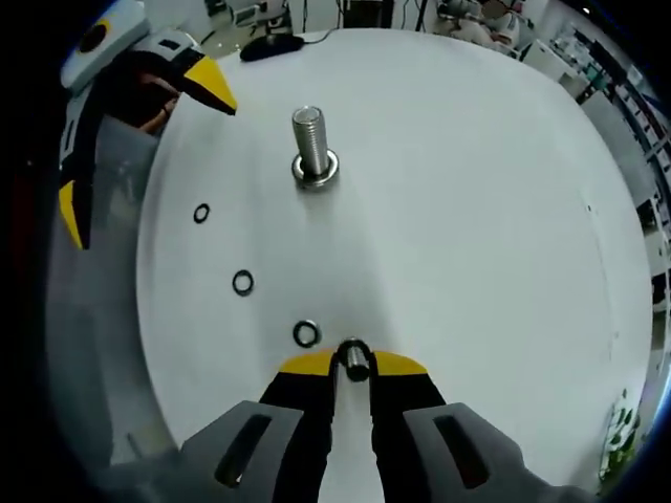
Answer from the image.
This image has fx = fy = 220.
Compare point (304, 126) with point (285, 148): which one is closer to the camera?
a) point (304, 126) b) point (285, 148)
Answer: a)
Depth-wise, point (434, 323) or point (367, 208): which comes first?
a) point (434, 323) b) point (367, 208)
Answer: a)
From the camera's point of view, is point (310, 141) or point (415, 369) farther away?
a) point (310, 141) b) point (415, 369)
Answer: a)
Work out how far point (314, 296) is from the camera's viewpoint.
a) 323 millimeters b) 218 millimeters c) 477 millimeters d) 148 millimeters
Answer: d)
So how far is point (310, 141) from point (434, 323)?
a) 76 millimeters b) 144 millimeters c) 41 millimeters
Answer: b)
